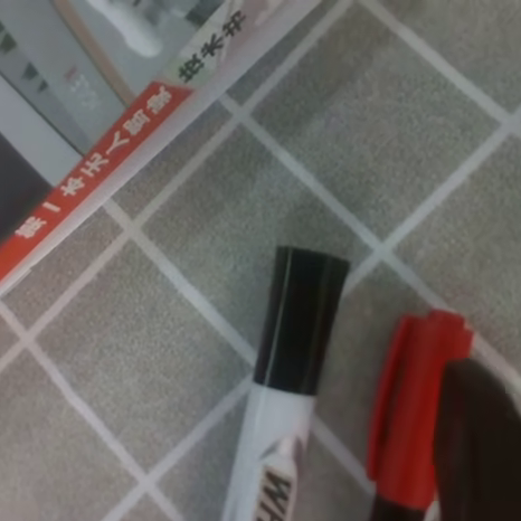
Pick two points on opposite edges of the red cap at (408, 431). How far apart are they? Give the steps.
Physical size ≈ 4.1 cm
Endpoints: (391, 500), (439, 310)
Size in the image = √((439 − 391)² + (500 − 310)²) = 196 px
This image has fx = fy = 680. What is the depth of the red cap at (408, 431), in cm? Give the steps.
Depth = focal length × physical size / size in the image = 680 × 4.1 / 196 = 14.2 cm
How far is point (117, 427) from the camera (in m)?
0.17
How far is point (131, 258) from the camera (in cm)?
16.8
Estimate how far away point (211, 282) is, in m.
0.16
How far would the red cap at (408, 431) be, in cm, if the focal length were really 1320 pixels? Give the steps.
Depth = focal length × physical size / size in the image = 1320 × 4.1 / 196 = 27.6 cm
